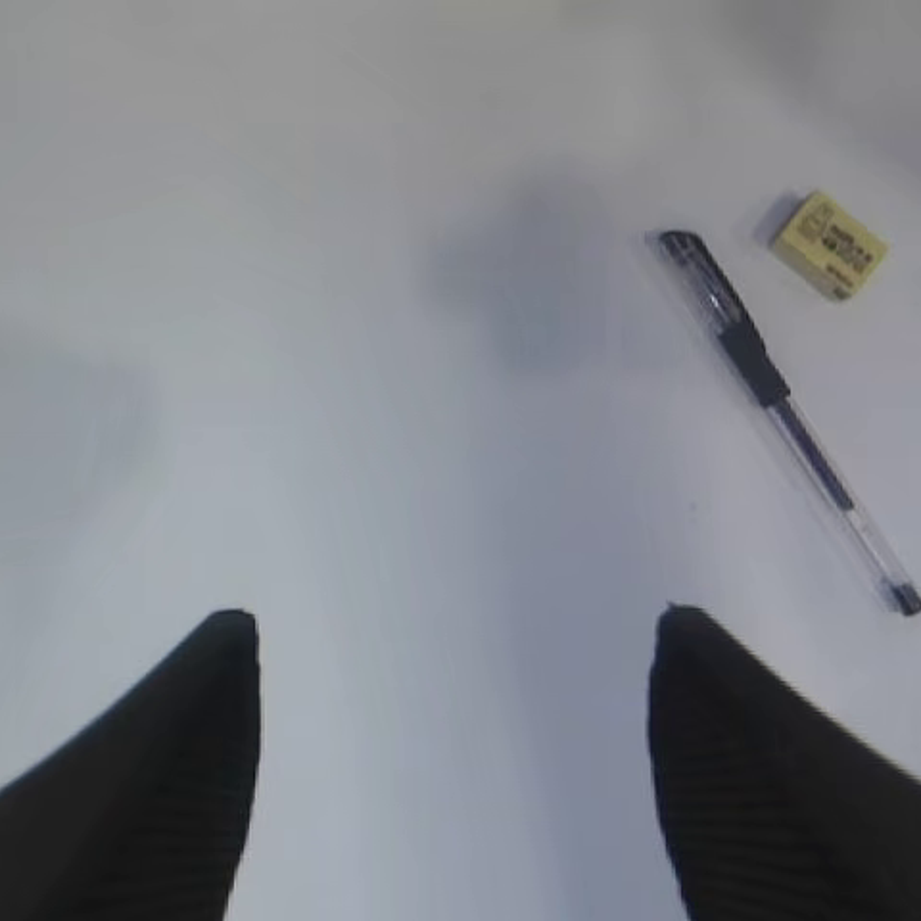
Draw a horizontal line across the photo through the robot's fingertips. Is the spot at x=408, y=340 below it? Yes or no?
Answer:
No
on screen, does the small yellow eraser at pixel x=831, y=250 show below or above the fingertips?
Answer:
Above
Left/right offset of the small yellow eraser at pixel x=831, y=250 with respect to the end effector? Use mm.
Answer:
129 mm right
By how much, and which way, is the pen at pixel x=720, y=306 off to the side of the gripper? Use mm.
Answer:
92 mm right
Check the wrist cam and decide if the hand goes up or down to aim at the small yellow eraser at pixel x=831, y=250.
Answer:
Up
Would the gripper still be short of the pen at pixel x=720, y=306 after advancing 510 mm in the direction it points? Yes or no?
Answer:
No
